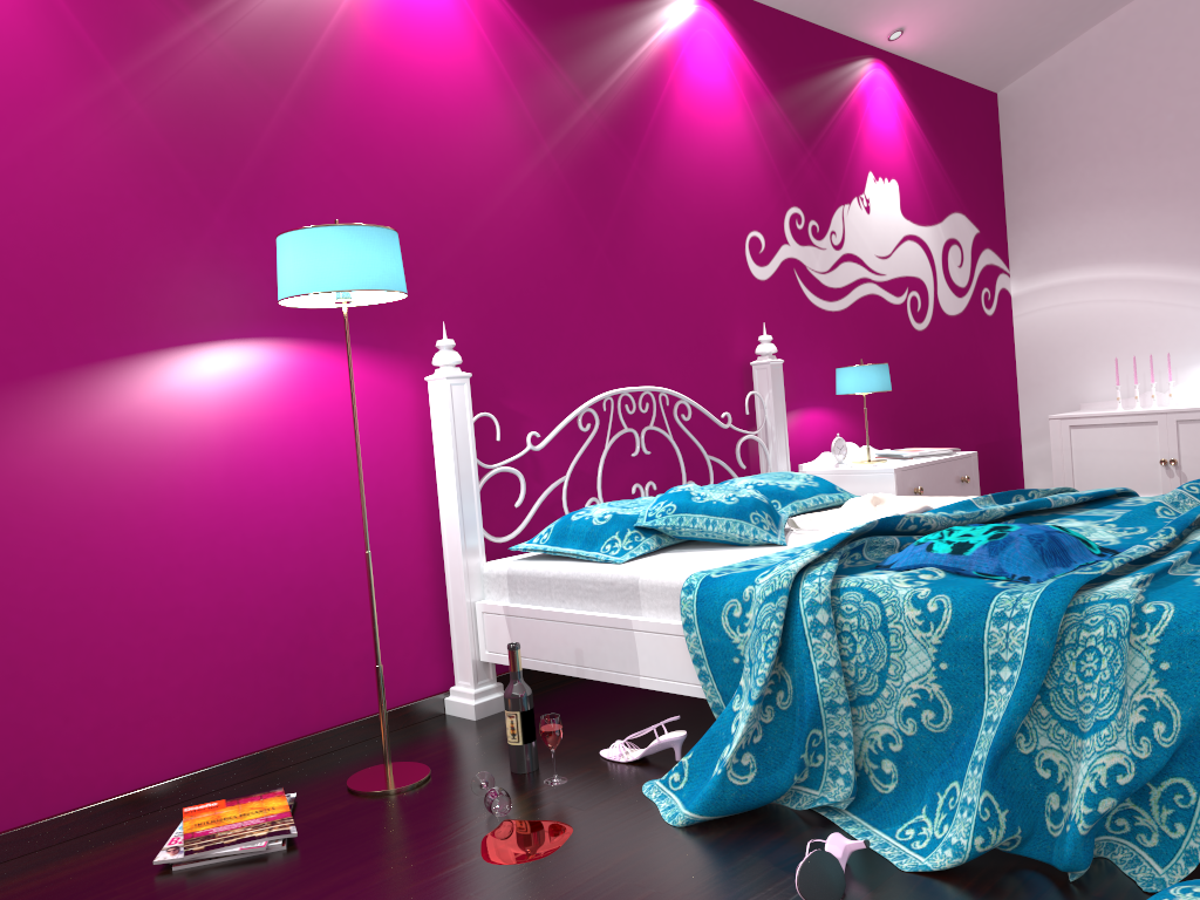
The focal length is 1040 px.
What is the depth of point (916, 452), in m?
4.52
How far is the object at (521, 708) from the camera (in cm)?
251.3
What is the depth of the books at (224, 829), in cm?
225.6
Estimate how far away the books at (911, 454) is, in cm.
453.1
